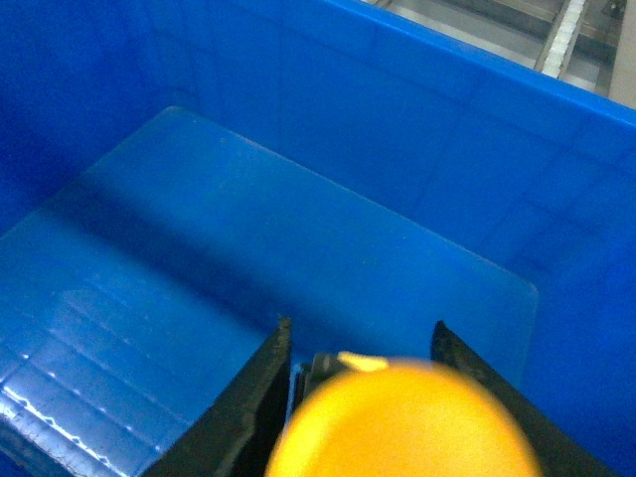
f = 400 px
Prompt: So is the spot at pixel (51, 202) further from the camera than 17 cm, would you say? Return JSON.
Response: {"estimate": true}

Prompt: Judge whether the spot at pixel (149, 265) lies more than 60 cm away from the camera. Return JSON.
Response: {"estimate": false}

Prompt: I'm wondering how far the spot at pixel (289, 32) is from the spot at pixel (51, 202). In cm, please. Return JSON.
Response: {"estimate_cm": 23.9}

Prompt: Estimate the distance between the camera and the spot at pixel (163, 117). In cm, please. Return JSON.
Response: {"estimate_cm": 38.9}

Prompt: Distance from the spot at pixel (107, 172) to the spot at pixel (300, 339) (cm)? Return JSON.
Response: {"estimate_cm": 22.8}

Prompt: Need depth of the spot at pixel (289, 32) from the camera. In cm, please. Return JSON.
Response: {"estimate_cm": 27.1}

Prompt: The spot at pixel (107, 172) vs the spot at pixel (561, 179), which is nearer the lens? Return JSON.
Response: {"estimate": "spot at pixel (561, 179)"}

